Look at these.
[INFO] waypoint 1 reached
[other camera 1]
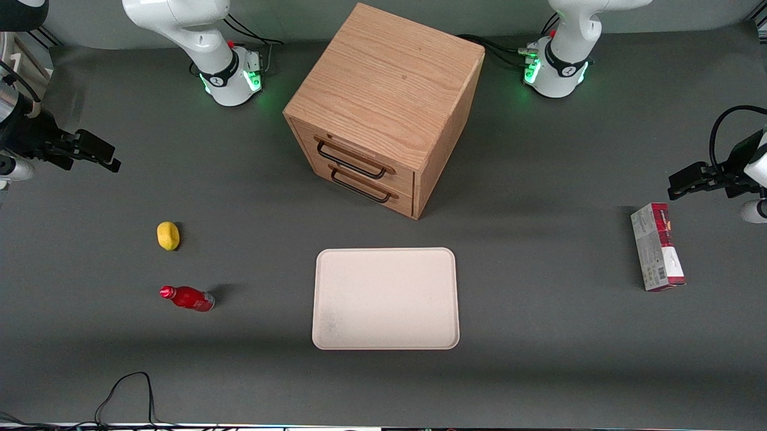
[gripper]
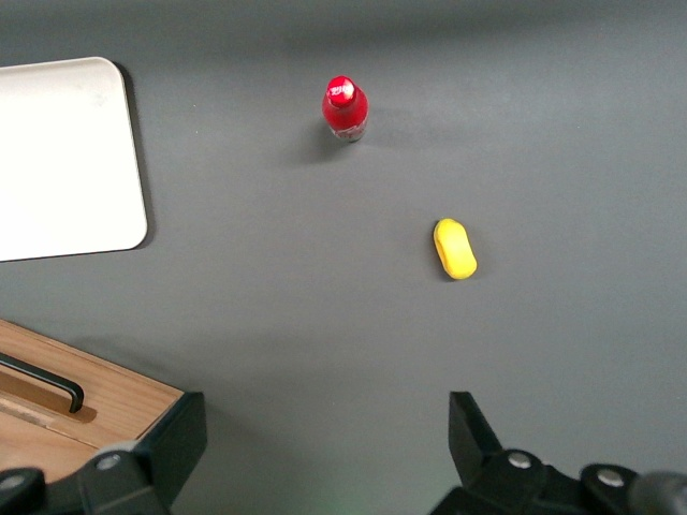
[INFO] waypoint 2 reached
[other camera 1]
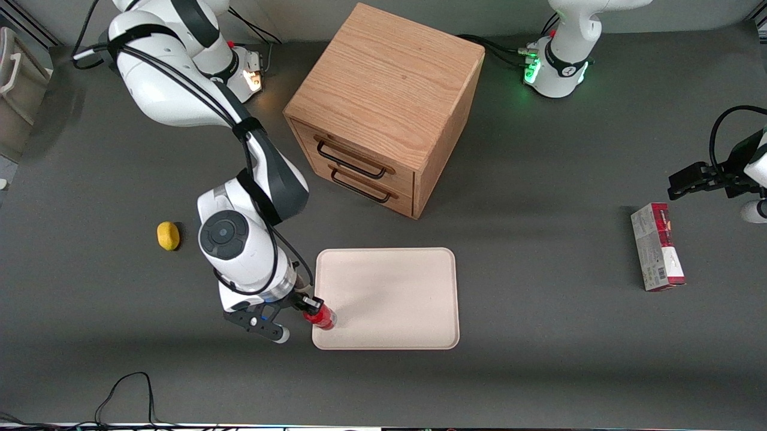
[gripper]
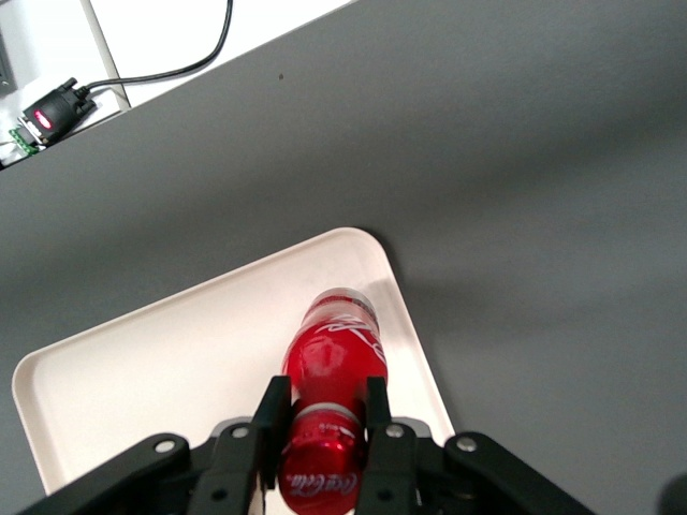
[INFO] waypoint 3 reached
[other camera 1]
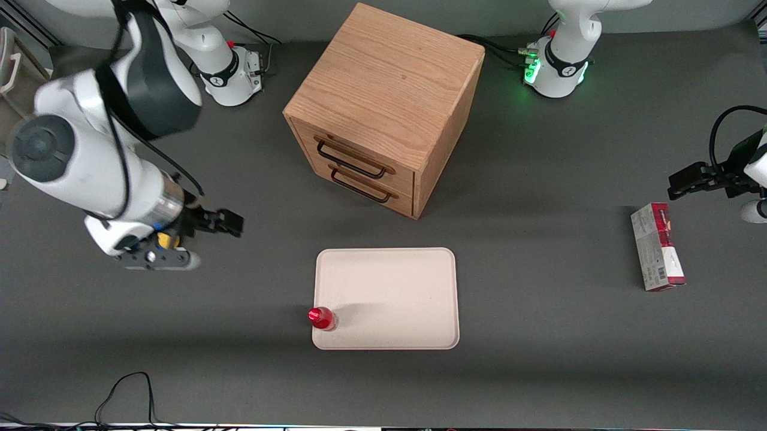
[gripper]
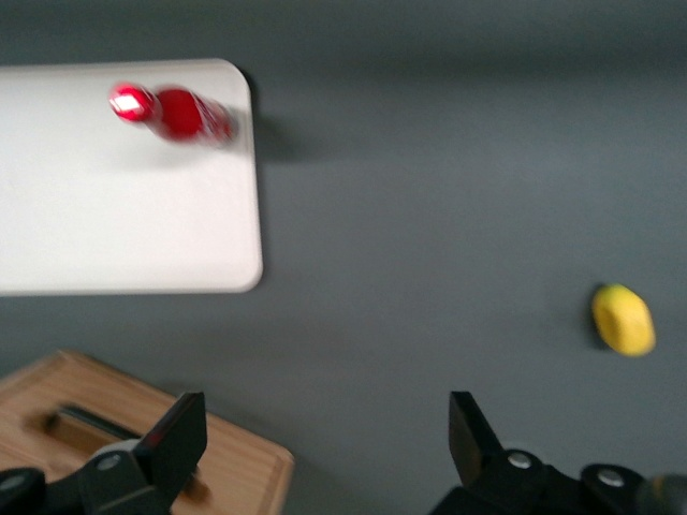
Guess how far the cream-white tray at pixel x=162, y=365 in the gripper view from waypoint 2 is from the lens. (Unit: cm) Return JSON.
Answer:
{"answer_cm": 36}
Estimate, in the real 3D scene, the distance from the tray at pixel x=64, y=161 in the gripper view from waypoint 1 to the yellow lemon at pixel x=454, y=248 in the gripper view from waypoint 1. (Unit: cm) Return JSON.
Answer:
{"answer_cm": 56}
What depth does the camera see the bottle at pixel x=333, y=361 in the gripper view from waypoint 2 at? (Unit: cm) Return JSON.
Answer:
{"answer_cm": 16}
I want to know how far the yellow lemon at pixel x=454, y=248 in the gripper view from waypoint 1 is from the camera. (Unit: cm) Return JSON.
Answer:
{"answer_cm": 54}
